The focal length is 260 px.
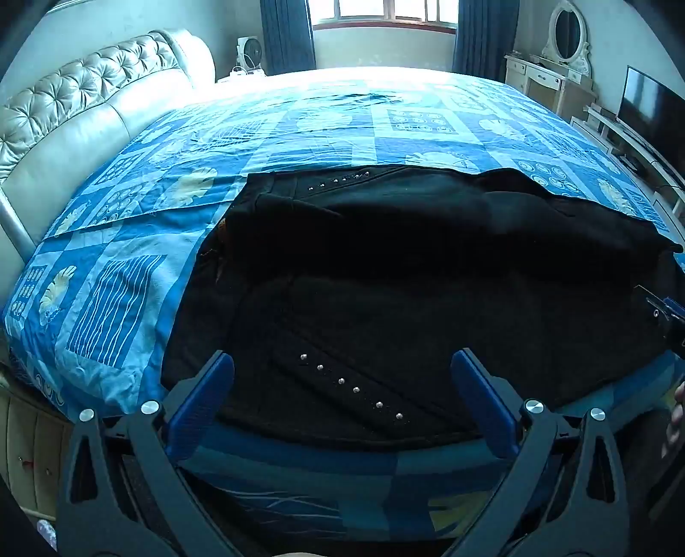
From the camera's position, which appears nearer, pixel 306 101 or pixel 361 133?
pixel 361 133

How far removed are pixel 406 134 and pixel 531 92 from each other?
260.1 centimetres

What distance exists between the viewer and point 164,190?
40.3 centimetres

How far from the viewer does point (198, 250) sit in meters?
0.280

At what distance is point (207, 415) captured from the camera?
0.078 m

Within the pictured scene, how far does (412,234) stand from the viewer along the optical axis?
9.52 inches

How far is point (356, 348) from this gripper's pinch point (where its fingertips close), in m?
0.064

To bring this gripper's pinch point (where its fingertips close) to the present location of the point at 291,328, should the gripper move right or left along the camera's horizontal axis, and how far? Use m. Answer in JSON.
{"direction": "left", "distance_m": 0.039}

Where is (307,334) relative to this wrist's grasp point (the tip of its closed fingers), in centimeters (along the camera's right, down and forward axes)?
(-2.6, 1.0, 6.8)

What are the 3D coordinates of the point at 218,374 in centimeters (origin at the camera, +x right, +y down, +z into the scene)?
(-4.9, 3.9, 9.2)

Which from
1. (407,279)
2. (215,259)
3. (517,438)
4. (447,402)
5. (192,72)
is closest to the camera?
(517,438)

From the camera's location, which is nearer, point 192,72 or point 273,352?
point 273,352

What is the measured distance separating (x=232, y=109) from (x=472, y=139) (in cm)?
77.7

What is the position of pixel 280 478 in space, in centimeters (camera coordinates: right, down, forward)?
(-4.2, 14.0, 14.0)

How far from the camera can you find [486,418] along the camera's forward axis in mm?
73

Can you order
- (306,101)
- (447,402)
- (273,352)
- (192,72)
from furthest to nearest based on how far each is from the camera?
(192,72), (306,101), (273,352), (447,402)

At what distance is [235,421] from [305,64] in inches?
123.36

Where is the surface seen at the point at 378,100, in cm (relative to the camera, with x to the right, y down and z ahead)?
(10.2, -49.5, 61.9)

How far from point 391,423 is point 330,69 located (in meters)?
1.595

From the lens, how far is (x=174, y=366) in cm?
17.5

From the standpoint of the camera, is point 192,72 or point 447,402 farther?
point 192,72

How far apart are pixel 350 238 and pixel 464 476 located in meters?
0.224

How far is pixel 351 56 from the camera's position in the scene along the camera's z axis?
2170 millimetres

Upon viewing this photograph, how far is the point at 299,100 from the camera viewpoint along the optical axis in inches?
26.71

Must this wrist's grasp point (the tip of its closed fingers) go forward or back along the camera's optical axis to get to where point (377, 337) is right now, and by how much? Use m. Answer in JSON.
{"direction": "forward", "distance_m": 0.065}

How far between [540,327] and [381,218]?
0.185 metres

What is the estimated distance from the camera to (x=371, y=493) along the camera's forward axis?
132 mm
